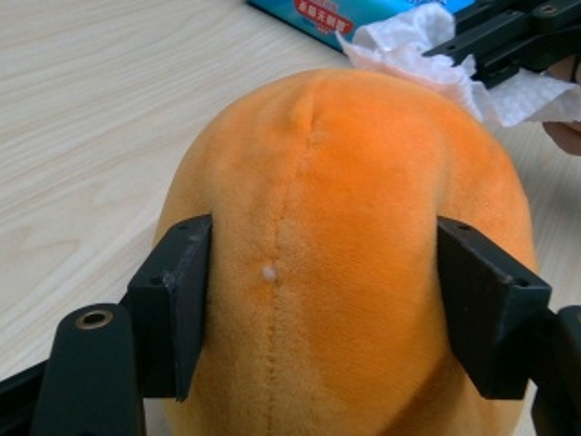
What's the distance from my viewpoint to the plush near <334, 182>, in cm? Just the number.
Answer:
8.5
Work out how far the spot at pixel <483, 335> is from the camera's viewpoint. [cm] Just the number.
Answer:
7.2
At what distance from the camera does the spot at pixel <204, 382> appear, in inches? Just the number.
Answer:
3.4
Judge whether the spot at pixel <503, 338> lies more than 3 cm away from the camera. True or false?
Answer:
true
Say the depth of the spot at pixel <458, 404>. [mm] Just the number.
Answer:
81
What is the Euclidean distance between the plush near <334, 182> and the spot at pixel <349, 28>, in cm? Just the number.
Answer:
28.1
